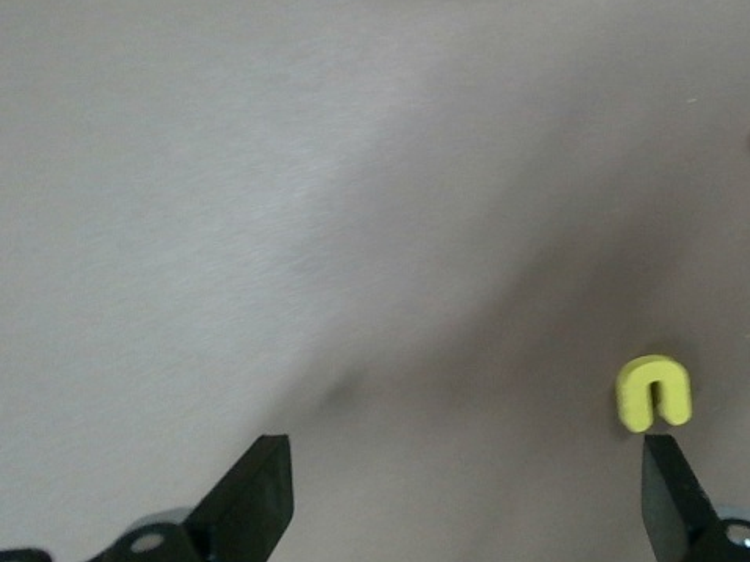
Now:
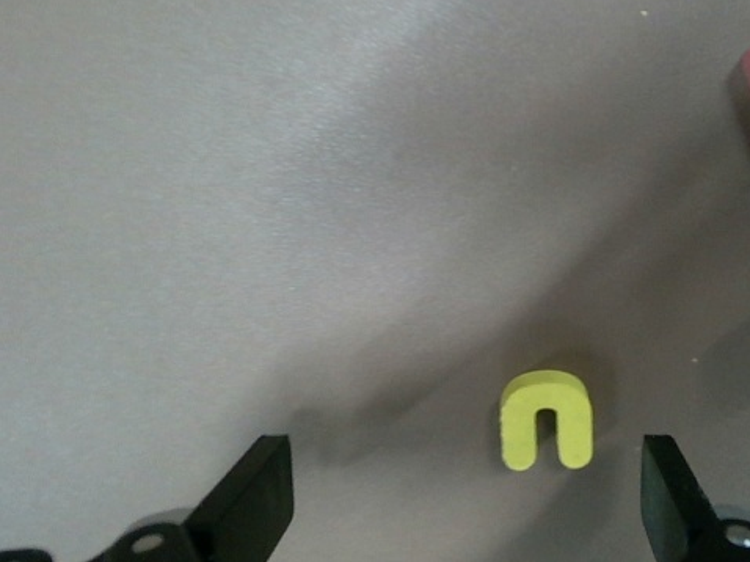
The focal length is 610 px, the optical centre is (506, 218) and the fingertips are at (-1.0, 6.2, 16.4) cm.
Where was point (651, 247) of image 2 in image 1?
[711, 256]
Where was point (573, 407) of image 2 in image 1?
[674, 379]
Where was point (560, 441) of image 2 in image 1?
[667, 405]
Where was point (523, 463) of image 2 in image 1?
[642, 424]
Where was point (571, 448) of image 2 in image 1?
[675, 409]
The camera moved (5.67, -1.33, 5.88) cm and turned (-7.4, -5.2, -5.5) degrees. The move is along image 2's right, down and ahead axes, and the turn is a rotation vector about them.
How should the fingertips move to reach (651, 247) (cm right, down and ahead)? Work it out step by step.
In image 1: (711, 256)
Lens distortion: small
Corrected for the turn = (711, 256) rotated by (7.4, 5.2, 5.5) degrees = (773, 200)
Disparity in x = 773 - 651 = 122 px
Pixels from centre = 773 - 506 = 267 px
Depth = (focal length * move right - pixels from centre * move ahead) / disparity = (610 * 5.67 - 267 * 5.88) / 122 = (3458.7 - 1569.96) / 122 = 1888.74 / 122 = 15.5 cm
Right of the camera = (x - centre x) * depth / focal length = (651 - 506) * 15.5 / 610 = 3.7 cm
Down from the camera = (y - centre y) * depth / focal length = (247 - 218) * 15.5 / 610 = 0.7 cm
From the fingertips = (right, down, depth) - fingertips = (3.7, 0.7, 15.5) - (-1.0, 6.2, 16.4) = (4.7, -5.5, -0.9) cm
Between the fingers? no
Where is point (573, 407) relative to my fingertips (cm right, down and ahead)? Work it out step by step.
In image 1: (674, 379)
Lens distortion: small
Corrected for the turn = (674, 379) rotated by (7.4, 5.2, 5.5) degrees = (717, 318)
Disparity in x = 717 - 573 = 144 px
Pixels from centre = 717 - 506 = 211 px
Depth = (focal length * move right - pixels from centre * move ahead) / disparity = (610 * 5.67 - 211 * 5.88) / 144 = (3458.7 - 1240.68) / 144 = 2218.02 / 144 = 15.4 cm
Right of the camera = (x - centre x) * depth / focal length = (573 - 506) * 15.4 / 610 = 1.7 cm
Down from the camera = (y - centre y) * depth / focal length = (407 - 218) * 15.4 / 610 = 4.8 cm
From the fingertips = (right, down, depth) - fingertips = (1.7, 4.8, 15.4) - (-1.0, 6.2, 16.4) = (2.7, -1.4, -1.0) cm
Between the fingers? maybe
